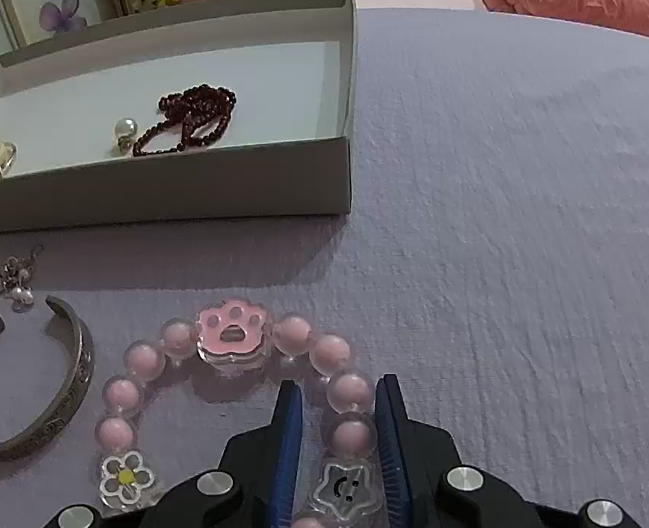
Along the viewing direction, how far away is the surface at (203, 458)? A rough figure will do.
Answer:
120 mm
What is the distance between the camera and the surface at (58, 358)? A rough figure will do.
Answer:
145 mm
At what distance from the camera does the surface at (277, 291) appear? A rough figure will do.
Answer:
158 mm
